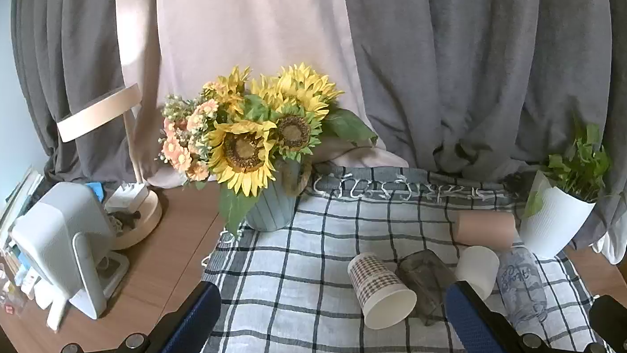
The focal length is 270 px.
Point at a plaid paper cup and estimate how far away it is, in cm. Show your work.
Pixel: (378, 288)
Edge pixels: (356, 296), (402, 281)
Size in pixels = √((402 − 356)² + (296 − 281)²) = 48 px
Actual size ≈ 6.0 cm
Depth = focal length × actual size / size in pixels = 270 × 6.0 / 48 = 33.8 cm
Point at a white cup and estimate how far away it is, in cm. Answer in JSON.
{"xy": [478, 266], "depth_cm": 34.2}
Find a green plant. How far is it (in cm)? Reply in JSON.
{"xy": [558, 214], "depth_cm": 35.2}
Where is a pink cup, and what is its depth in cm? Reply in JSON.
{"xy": [484, 227], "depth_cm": 41.5}
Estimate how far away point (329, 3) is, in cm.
39.8
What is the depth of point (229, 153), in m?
0.309
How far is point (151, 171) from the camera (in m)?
0.587
